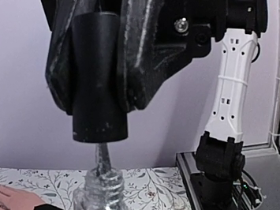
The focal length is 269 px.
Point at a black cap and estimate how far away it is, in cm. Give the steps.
Location: (100, 81)
Edge pixels: (100, 12), (100, 143)
Span in the image = 143 − 12 = 131 px
Actual span ≈ 3.5 cm
Depth = focal length × actual span / span in the image = 269 × 3.5 / 131 = 7.2 cm
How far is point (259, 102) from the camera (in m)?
0.638
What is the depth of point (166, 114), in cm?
67.5
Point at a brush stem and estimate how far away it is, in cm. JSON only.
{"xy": [102, 158], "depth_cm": 7.9}
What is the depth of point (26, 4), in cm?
62.0
